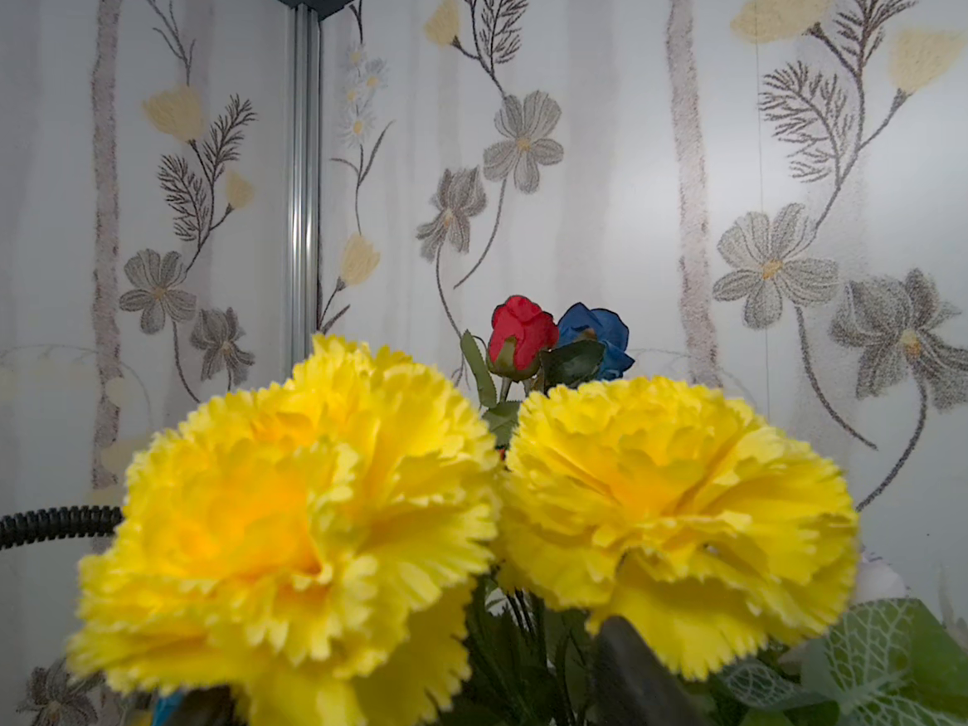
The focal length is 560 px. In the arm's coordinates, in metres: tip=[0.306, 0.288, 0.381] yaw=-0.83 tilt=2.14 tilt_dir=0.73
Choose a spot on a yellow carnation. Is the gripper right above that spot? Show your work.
Yellow carnation: at (331, 614)
Going straight down, the gripper lands at: (426, 659)
Error right in the image ≈ -0.013 m
Error up in the image ≈ -0.022 m (as if seen from straight overhead; perspective puts the point's pixel above the landing spot)
Image right, in the arm's axes = (cos(yaw), sin(yaw)) = (cos(-0.83), sin(-0.83)) = (0.675, -0.738)
Image up, in the arm's axes = (-sin(yaw), cos(yaw)) = (0.738, 0.675)
Move = error right · image right + error up · image up = -0.013 · (0.675, -0.738) + (-0.022) · (0.738, 0.675) = (-0.025, -0.005) m
Goal = tip + move = (0.306, 0.288) + (-0.025, -0.005) = (0.281, 0.283) m
Distance to move = √((-0.025)² + (-0.005)²) = 0.025 m
Lined up (within 0.02 m)? 0.025 ≥ 0.02, so no
